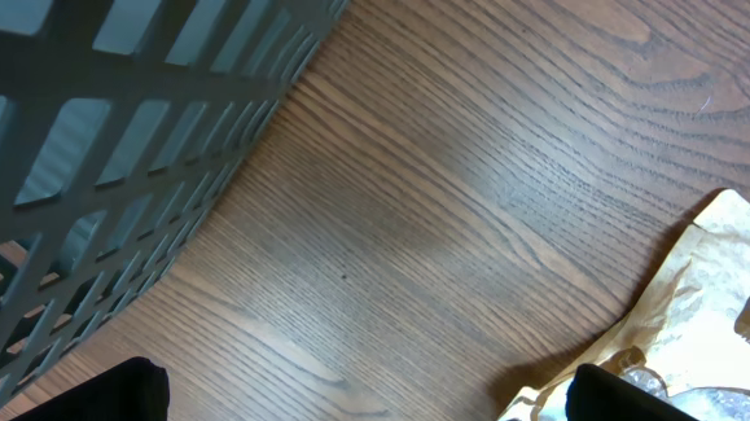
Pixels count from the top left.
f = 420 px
How far forward is the beige snack bag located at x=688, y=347, measured from the fingertips along where the gripper points?
11.0cm

What direction, left or right, puts the gripper in line with the beige snack bag?
right

